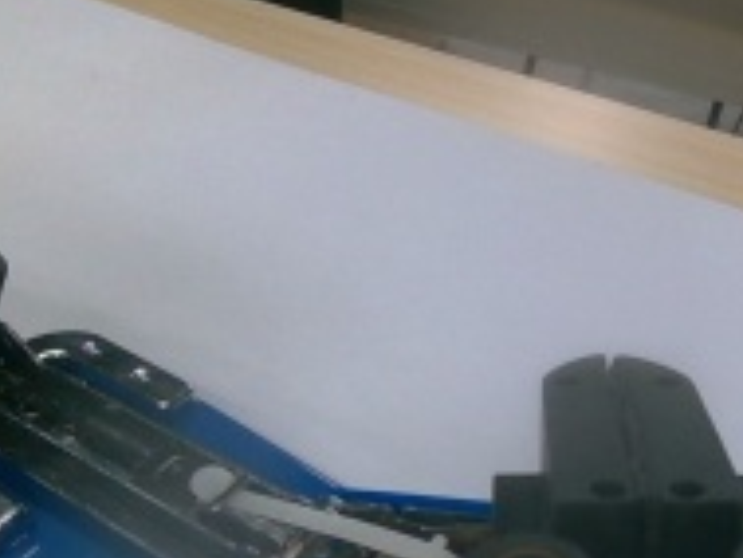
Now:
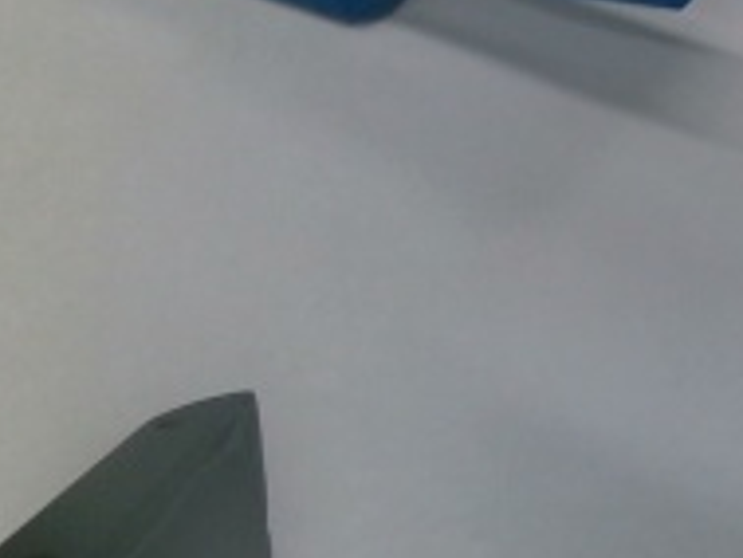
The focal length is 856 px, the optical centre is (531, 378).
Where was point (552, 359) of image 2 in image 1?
out of view
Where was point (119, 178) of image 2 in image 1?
out of view
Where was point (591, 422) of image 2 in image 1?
out of view
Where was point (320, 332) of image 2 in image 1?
out of view
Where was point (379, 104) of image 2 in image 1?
out of view
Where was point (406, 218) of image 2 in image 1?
out of view
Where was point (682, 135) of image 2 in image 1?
out of view
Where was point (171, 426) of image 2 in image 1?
on the gripper
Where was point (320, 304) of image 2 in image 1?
out of view
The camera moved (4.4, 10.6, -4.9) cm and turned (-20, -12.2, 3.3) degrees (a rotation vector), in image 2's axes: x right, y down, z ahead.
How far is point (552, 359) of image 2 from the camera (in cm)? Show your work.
Match in image 1: out of view, so can't triangulate
Estimated depth ≈ 16.1 cm
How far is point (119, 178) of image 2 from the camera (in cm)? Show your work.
Match in image 1: out of view, so can't triangulate
Estimated depth ≈ 20.2 cm
